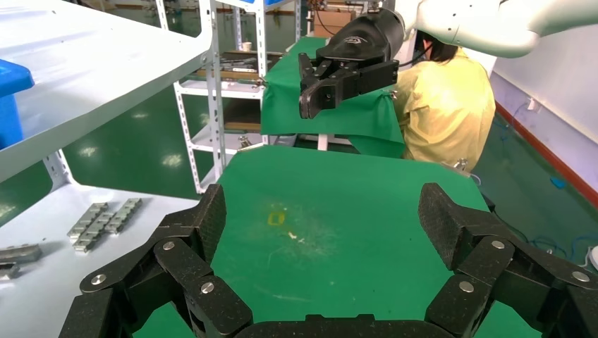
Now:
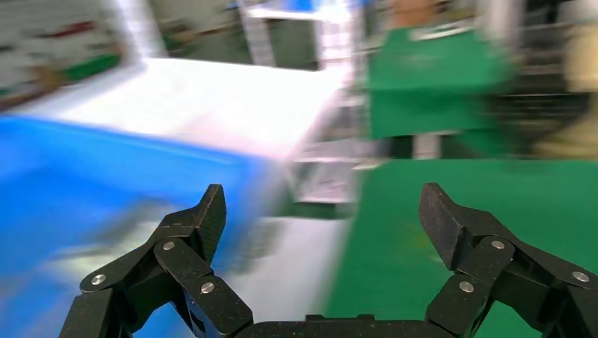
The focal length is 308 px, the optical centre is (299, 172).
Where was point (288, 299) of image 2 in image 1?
hidden
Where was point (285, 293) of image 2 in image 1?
hidden
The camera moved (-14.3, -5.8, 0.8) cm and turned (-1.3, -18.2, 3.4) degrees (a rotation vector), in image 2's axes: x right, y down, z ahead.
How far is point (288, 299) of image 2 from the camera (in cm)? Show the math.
Same point in image 1: hidden, so can't triangulate
Depth ≈ 67.0 cm
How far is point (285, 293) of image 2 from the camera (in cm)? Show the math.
Same point in image 1: hidden, so can't triangulate
Depth ≈ 68.4 cm
